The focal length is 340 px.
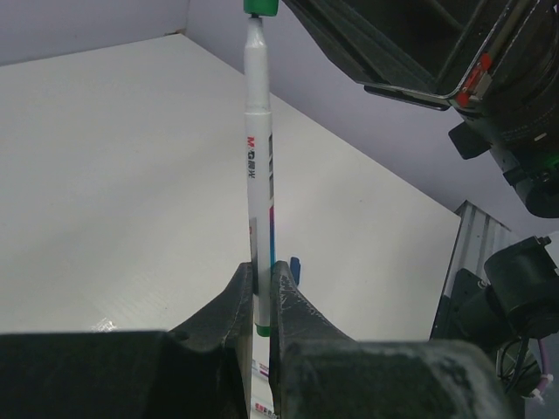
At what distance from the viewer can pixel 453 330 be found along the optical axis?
1.430 ft

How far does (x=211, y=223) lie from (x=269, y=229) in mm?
308

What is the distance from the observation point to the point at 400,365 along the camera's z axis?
3.3 cm

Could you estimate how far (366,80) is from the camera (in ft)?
0.492

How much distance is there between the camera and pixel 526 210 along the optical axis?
2.038ft

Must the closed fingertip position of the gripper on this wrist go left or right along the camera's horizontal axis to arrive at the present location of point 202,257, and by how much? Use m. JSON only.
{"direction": "left", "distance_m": 0.086}

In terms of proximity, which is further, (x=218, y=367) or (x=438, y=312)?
(x=438, y=312)

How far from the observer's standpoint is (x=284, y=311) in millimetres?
95

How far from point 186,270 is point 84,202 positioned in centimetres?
14.4

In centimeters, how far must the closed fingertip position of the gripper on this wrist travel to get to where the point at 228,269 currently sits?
25.4

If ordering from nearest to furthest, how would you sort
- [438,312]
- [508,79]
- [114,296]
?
1. [508,79]
2. [114,296]
3. [438,312]

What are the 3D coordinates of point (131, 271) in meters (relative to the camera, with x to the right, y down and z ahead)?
(-0.159, 0.061, 0.352)

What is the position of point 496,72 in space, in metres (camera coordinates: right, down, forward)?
(0.083, -0.055, 0.132)

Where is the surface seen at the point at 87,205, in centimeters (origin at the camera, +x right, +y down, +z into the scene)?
(-22.4, -0.8, 38.5)

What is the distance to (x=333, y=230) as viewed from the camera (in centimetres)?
49.6

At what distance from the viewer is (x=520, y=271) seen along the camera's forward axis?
14.06 inches

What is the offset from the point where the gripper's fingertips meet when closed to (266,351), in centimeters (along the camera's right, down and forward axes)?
(-0.9, 11.6, 19.6)

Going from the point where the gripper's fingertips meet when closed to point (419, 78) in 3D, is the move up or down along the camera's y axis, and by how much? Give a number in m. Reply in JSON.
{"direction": "up", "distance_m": 0.075}

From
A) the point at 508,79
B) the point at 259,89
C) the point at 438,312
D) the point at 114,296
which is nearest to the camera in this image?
the point at 259,89

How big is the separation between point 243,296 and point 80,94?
53.7cm

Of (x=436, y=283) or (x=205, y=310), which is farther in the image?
(x=436, y=283)

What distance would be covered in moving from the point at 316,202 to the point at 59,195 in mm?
337

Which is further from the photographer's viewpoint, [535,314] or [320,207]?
[320,207]

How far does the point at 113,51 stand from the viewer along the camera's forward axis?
61.3 cm

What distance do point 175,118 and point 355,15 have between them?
48.4 centimetres

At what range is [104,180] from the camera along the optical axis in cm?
41.7

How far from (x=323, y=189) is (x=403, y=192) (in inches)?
6.81
